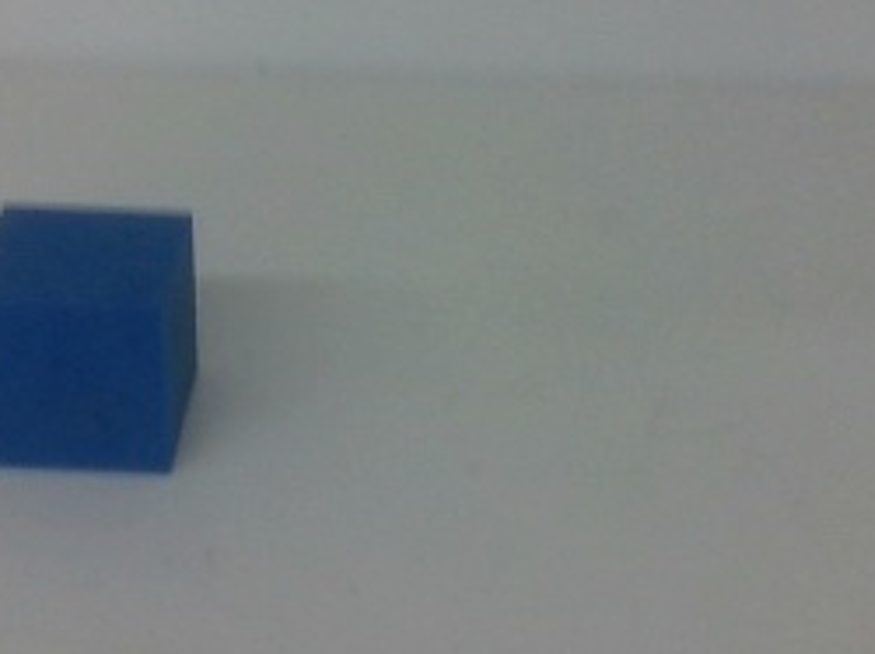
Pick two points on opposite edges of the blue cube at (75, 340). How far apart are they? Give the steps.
Actual size ≈ 6.9 cm
Edges: (75, 208), (75, 470)
Apparent size = 470 - 208 = 262 px
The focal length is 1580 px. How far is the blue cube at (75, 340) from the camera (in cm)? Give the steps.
Depth = focal length * actual size / apparent size = 1580 * 6.9 / 262 = 41.6 cm
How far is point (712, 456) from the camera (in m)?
0.429
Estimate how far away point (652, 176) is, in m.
0.578
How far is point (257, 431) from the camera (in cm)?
43.7
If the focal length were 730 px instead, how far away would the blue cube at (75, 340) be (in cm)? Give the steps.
Depth = focal length * actual size / apparent size = 730 * 6.9 / 262 = 19.2 cm
